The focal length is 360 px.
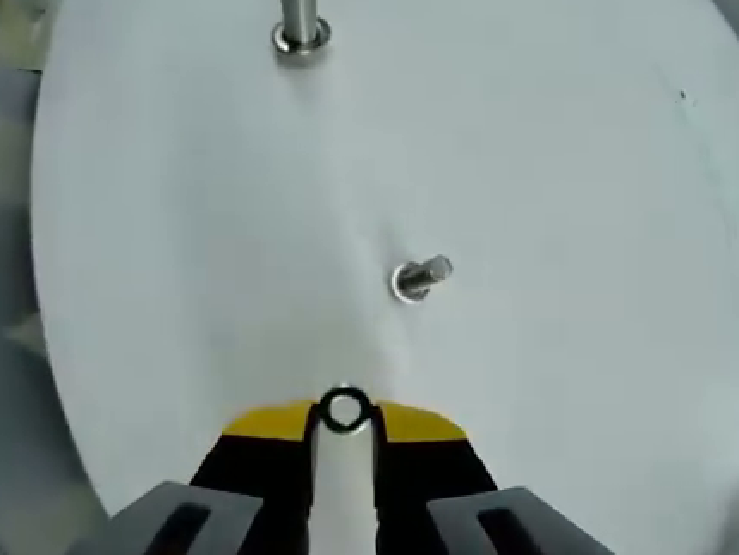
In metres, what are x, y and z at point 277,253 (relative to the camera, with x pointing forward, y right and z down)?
(0.181, -0.046, -0.012)

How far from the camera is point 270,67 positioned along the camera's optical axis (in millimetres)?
193

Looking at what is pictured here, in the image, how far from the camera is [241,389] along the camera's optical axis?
17.1 centimetres

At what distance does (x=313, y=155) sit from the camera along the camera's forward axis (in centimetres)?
18.9

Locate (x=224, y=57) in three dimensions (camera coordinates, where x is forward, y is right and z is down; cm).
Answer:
(19.2, -9.1, -14.2)

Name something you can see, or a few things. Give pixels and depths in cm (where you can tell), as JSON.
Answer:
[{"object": "small washer", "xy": [344, 413]}, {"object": "large upright bolt", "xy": [298, 7], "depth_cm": 15.1}, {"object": "small bolt", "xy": [420, 277], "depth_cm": 15.9}]

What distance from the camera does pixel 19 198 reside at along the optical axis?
168 millimetres

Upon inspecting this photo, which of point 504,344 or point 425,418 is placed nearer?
point 425,418

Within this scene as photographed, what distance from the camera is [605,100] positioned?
22.1 cm

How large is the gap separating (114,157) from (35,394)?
0.551ft

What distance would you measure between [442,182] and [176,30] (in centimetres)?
21.7

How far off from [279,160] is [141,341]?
0.410 ft

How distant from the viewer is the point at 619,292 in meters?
0.20

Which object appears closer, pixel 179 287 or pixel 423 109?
pixel 179 287

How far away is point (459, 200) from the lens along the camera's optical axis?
19.5 cm

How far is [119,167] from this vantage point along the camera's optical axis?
17.6 cm

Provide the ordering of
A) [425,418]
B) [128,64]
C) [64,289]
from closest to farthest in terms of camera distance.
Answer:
[425,418]
[64,289]
[128,64]

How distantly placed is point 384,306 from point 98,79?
0.831ft
